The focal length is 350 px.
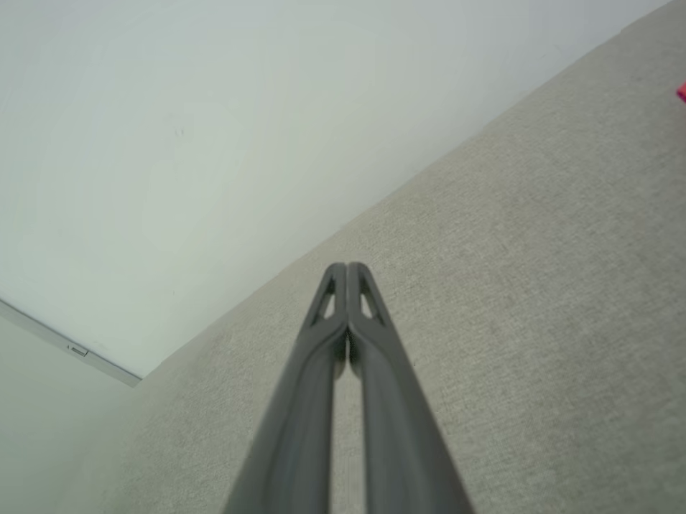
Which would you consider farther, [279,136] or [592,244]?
[279,136]

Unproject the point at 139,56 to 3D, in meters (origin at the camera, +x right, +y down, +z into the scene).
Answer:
(-0.319, -0.316, 0.538)

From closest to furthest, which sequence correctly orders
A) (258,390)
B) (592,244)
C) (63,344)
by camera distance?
(592,244) < (258,390) < (63,344)

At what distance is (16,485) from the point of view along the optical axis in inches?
27.00

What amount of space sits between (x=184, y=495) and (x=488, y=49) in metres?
0.667

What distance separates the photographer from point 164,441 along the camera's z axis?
0.412m

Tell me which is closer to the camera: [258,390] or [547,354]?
[547,354]

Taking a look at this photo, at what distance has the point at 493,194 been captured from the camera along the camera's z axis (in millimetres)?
299

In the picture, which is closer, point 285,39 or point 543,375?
point 543,375

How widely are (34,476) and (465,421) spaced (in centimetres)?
97.2

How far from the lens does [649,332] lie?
6.21 inches

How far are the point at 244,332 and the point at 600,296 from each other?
401 mm

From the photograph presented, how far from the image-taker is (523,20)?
0.495 metres

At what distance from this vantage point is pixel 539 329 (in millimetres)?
193

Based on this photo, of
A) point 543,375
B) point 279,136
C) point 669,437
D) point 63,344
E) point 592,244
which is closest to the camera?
point 669,437

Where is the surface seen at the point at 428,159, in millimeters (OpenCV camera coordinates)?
(147, -171, 607)

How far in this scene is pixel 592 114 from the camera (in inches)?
11.11

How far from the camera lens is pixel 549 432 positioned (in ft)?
0.528

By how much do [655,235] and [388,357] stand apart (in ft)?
0.639

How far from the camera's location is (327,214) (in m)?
0.672

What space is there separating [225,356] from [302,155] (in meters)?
0.354

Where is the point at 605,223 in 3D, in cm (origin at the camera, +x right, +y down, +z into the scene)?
(15.7, -2.0, 20.7)

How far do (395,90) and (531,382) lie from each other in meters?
0.497
